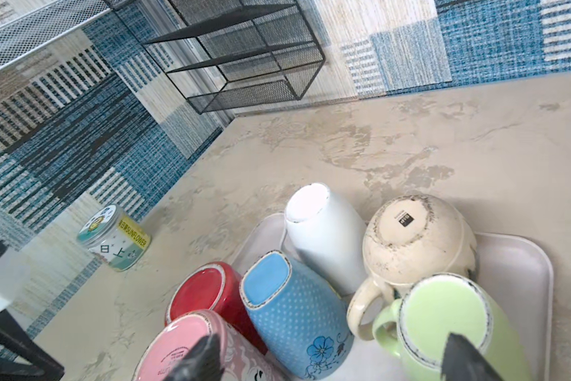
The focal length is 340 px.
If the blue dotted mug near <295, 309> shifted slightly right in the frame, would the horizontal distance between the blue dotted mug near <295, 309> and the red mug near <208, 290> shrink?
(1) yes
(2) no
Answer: 2
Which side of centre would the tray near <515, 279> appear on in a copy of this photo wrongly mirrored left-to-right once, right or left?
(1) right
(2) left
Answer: 2
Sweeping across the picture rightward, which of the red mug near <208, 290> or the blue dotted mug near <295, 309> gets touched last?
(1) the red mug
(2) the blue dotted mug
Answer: 2
